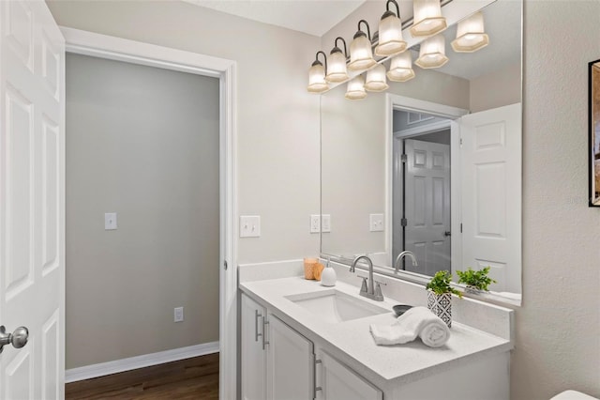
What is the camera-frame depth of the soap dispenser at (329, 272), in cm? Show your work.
Edge pixels: (329, 258), (325, 286)
Actual size across the view ≈ 15.4 cm
Size in the image = √((329 - 325)² + (286 - 258)²) = 28 px
Focal length ≈ 360 px
Distance from the camera = focal length · actual size / size in the image = 360 · 15.4 / 28 = 198.0 cm
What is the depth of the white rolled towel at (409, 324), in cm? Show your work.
Edge pixels: (369, 326), (449, 329)
Actual size across the view ≈ 26.3 cm
Size in the image = √((449 - 369)² + (329 - 326)²) = 80 px
Distance from the camera = focal length · actual size / size in the image = 360 · 26.3 / 80 = 118.3 cm
